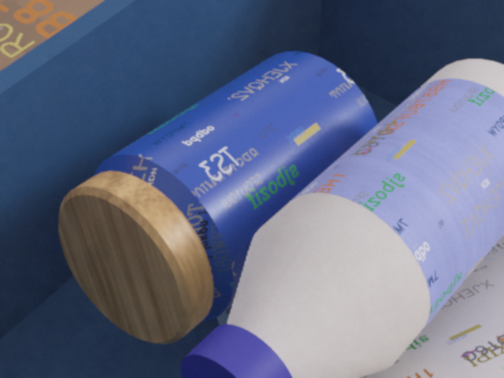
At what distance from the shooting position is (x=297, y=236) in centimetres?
25.0

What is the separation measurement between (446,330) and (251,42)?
190 millimetres

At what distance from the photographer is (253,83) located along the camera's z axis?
0.340 metres

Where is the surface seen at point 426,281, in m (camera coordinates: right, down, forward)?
(0.049, 0.026, 0.255)

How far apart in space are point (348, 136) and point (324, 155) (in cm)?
1.6

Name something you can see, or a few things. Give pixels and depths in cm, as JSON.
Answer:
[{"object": "jar", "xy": [205, 193], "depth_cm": 29.4}]

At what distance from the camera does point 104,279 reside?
314mm

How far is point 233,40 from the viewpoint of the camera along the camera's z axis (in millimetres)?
409

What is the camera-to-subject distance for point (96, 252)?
0.308 m

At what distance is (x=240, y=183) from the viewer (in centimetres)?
30.2

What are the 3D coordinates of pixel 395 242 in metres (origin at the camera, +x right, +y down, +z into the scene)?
(0.040, 0.015, 0.250)

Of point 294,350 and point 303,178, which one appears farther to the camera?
point 303,178

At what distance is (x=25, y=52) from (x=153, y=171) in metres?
0.235

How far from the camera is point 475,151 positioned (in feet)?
0.912

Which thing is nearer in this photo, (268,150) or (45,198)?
(268,150)

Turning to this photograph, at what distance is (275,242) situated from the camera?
0.254 meters

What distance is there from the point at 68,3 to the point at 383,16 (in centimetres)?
19.6

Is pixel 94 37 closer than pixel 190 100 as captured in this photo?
Yes
